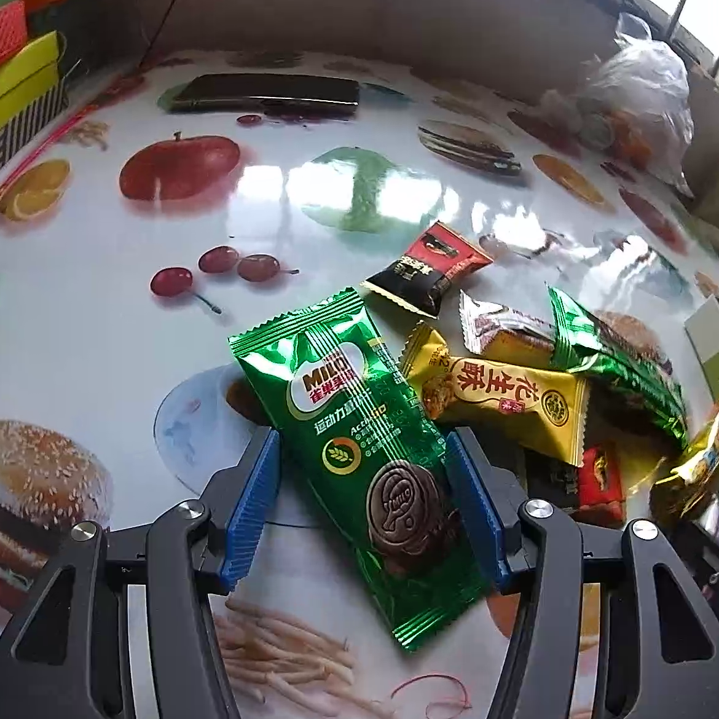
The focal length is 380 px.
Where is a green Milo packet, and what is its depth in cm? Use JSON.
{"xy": [363, 432], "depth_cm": 12.0}
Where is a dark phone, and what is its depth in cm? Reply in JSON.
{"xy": [265, 94], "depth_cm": 26.3}
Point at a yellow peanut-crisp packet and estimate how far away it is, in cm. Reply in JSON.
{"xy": [504, 402], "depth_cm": 12.7}
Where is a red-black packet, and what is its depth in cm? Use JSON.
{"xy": [428, 270], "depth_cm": 16.6}
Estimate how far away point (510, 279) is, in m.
0.195
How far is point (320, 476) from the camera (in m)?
0.115
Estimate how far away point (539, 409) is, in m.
0.126
